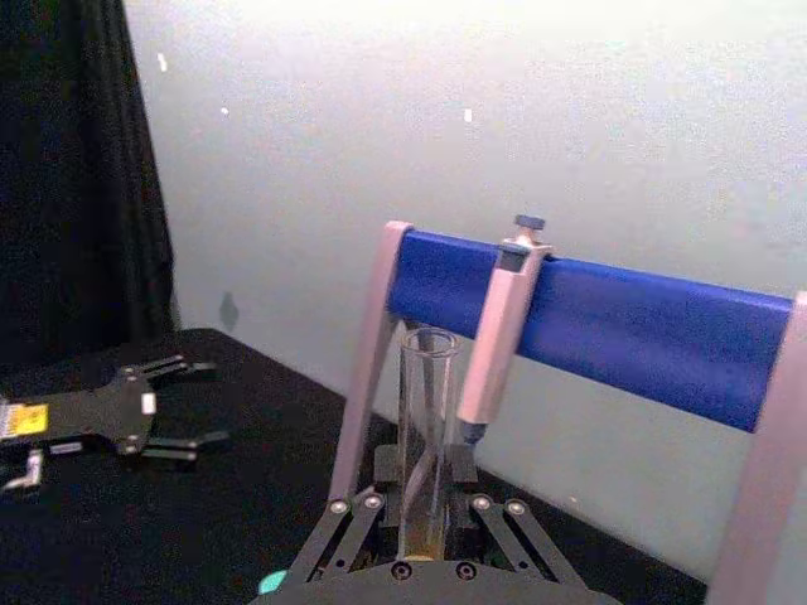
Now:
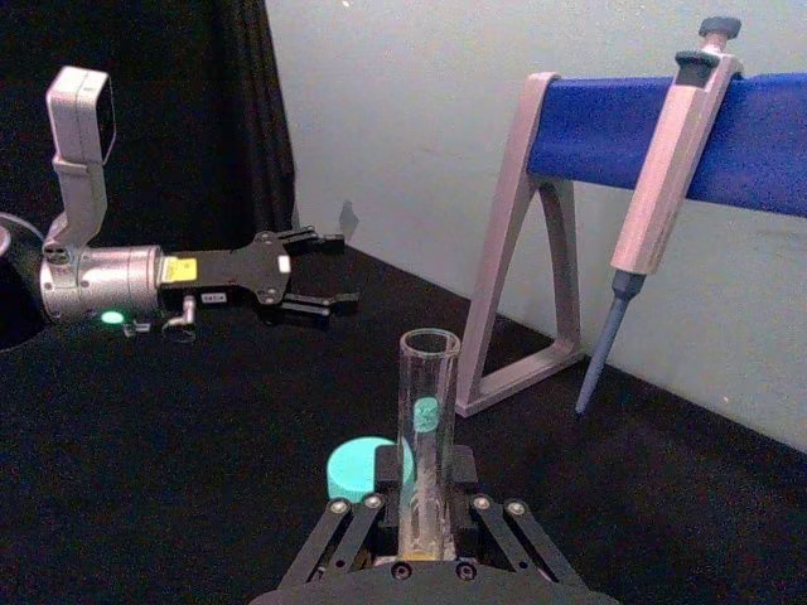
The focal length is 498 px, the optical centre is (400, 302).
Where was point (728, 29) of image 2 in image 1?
[534, 225]
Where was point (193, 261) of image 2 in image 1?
[43, 409]
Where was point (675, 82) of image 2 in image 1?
[498, 265]
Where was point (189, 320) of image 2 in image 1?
[35, 480]
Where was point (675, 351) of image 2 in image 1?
[530, 456]
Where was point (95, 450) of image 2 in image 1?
out of view
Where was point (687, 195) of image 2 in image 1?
[517, 353]
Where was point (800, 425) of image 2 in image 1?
[630, 523]
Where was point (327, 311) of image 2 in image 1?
[193, 455]
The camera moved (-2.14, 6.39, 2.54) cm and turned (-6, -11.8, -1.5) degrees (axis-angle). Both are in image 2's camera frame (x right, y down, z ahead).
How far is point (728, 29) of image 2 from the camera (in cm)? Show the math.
In image 1: (534, 225)
Lens distortion: small
With the camera's turn undone = (534, 225) rotated by (6, 11.8, 1.5) degrees = (660, 167)
Disparity in y = 167 - 29 = 138 px
Pixels from centre = 167 - 302 = -135 px
Depth = (focal length * move down - pixels from centre * move ahead) / disparity = (498 * 6.39 - (-135) * 2.54) / 138 = (3182.22 - (-342.9)) / 138 = 3525.12 / 138 = 25.5 cm
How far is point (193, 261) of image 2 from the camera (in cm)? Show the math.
In image 1: (43, 409)
Lens distortion: small
With the camera's turn undone = (43, 409) rotated by (6, 11.8, 1.5) degrees = (182, 340)
Disparity in y = 340 - 261 = 79 px
Pixels from centre = 340 - 302 = 38 px
Depth = (focal length * move down - pixels from centre * move ahead) / disparity = (498 * 6.39 - 38 * 2.54) / 79 = (3182.22 - 96.52) / 79 = 3085.7 / 79 = 39.1 cm
